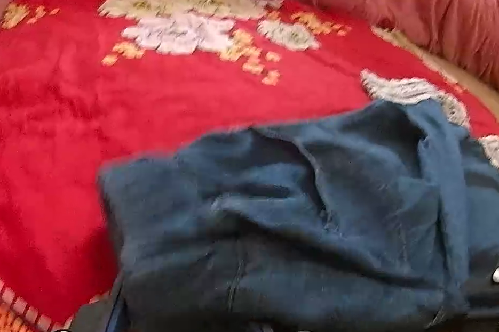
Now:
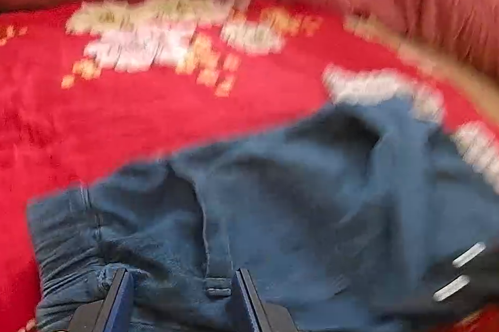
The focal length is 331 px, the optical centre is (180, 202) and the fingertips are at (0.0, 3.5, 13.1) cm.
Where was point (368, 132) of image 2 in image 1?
[414, 129]
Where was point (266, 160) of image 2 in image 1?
[332, 146]
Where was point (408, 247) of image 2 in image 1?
[455, 238]
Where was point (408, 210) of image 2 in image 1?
[452, 204]
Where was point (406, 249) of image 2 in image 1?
[454, 240]
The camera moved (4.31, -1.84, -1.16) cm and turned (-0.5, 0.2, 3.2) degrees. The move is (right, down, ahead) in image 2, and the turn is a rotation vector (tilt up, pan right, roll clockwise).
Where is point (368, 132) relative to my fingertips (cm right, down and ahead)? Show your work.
Same point in image 1: (414, 129)
Lens distortion: too large to triangulate
Depth ≈ 25.7 cm
Right of the camera ≈ 16.9 cm
Down from the camera ≈ -6.3 cm
From the fingertips = (right, down, depth) - fingertips = (16.9, -6.3, 25.7) - (0.0, 3.5, 13.1) = (16.9, -9.8, 12.6) cm
Would closing now pinch that exact spot? no
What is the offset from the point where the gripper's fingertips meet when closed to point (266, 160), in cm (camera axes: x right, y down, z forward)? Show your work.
Same point in image 1: (332, 146)
Lens distortion: too large to triangulate
Depth ≈ 22.5 cm
Right of the camera ≈ 6.0 cm
Down from the camera ≈ -2.9 cm
From the fingertips = (right, down, depth) - fingertips = (6.0, -2.9, 22.5) - (0.0, 3.5, 13.1) = (6.0, -6.4, 9.4) cm
Would closing now pinch that exact spot? no
